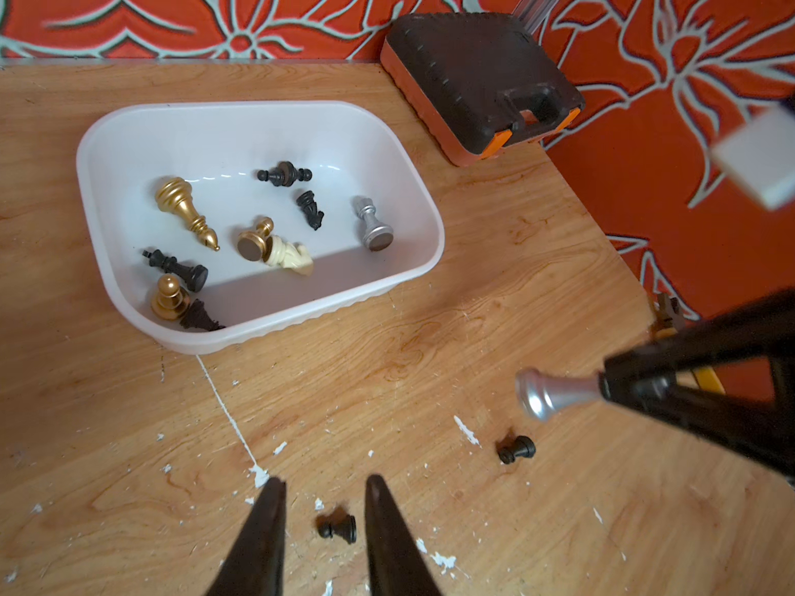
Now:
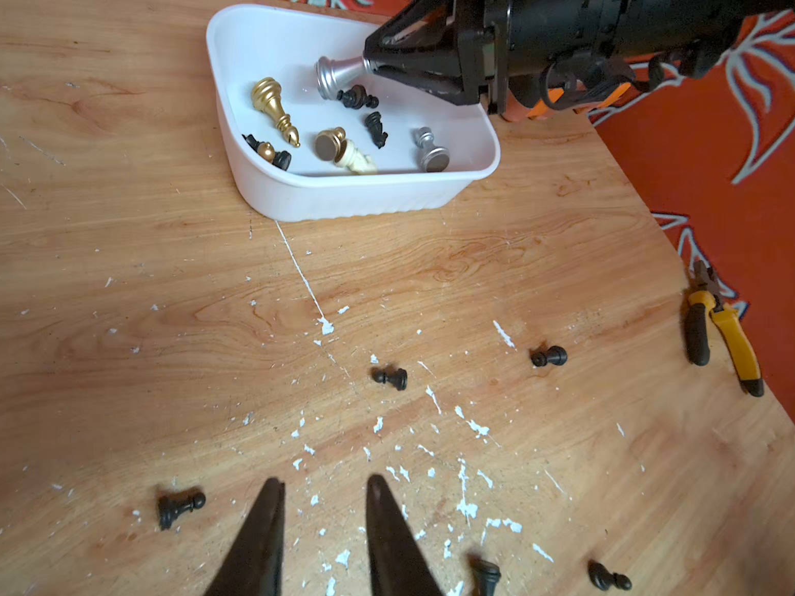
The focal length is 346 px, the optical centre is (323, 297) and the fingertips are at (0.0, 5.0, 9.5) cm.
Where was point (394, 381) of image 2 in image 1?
[342, 533]
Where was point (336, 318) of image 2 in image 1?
[272, 461]
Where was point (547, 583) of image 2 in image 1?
out of view
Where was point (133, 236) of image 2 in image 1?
[6, 415]
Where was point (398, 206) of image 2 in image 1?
[337, 307]
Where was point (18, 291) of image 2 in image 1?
out of view
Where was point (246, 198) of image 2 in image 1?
[152, 337]
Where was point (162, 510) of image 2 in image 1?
out of view
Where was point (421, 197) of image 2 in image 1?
[360, 296]
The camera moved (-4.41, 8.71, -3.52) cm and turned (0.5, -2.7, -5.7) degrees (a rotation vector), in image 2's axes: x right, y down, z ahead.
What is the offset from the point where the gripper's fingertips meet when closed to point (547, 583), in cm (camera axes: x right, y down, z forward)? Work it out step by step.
Same point in image 1: out of view, so can't triangulate
Estimated depth ≈ 24.4 cm
Right of the camera ≈ 15.8 cm
Down from the camera ≈ 19.0 cm
From the fingertips = (right, down, depth) - fingertips = (15.8, 19.0, 24.4) - (0.0, 5.0, 9.5) = (15.8, 14.0, 14.9) cm
Between the fingers? no
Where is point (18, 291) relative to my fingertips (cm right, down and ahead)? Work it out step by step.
Same point in image 1: out of view, so can't triangulate
Estimated depth ≈ 20.6 cm
Right of the camera ≈ -18.3 cm
Down from the camera ≈ -0.3 cm
From the fingertips = (right, down, depth) - fingertips = (-18.3, -0.3, 20.6) - (0.0, 5.0, 9.5) = (-18.3, -5.3, 11.1) cm
Between the fingers? no
